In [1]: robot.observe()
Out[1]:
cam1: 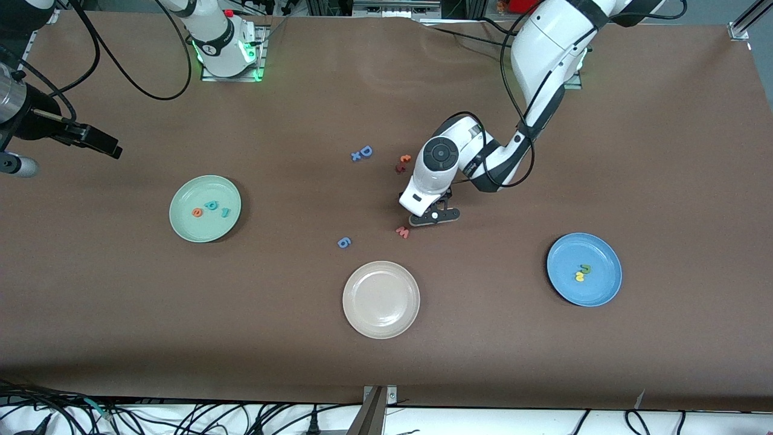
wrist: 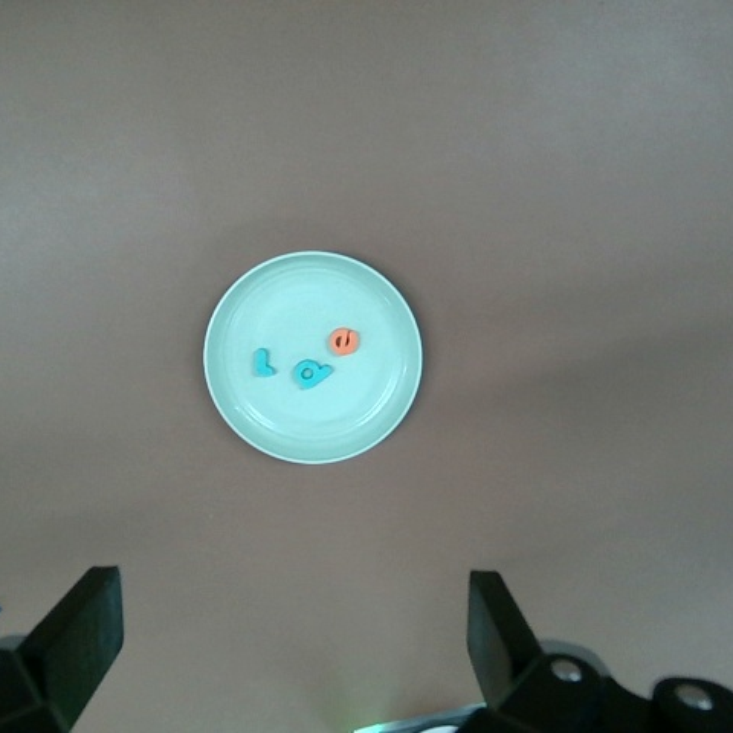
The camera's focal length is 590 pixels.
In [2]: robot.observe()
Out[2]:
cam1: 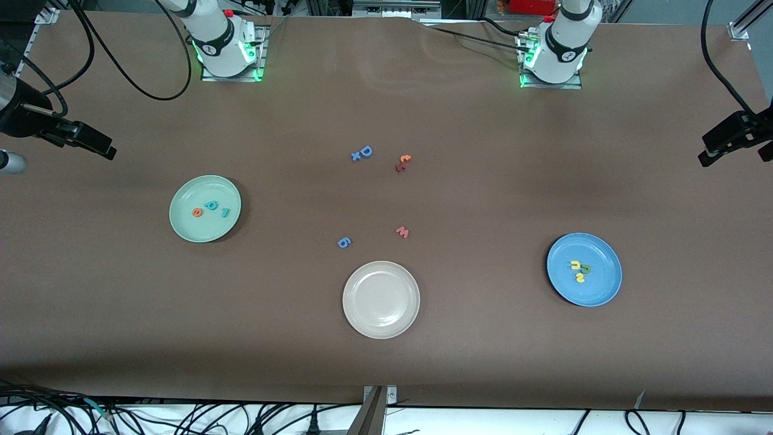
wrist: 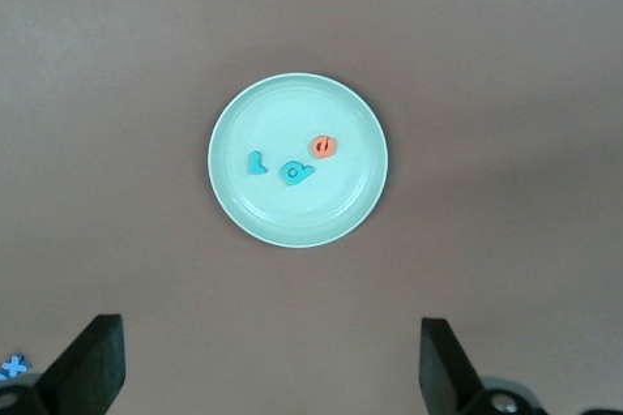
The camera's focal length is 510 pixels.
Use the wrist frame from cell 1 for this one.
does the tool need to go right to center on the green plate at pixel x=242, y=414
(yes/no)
No.

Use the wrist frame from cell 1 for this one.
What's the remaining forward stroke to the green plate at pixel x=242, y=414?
About 401 mm.

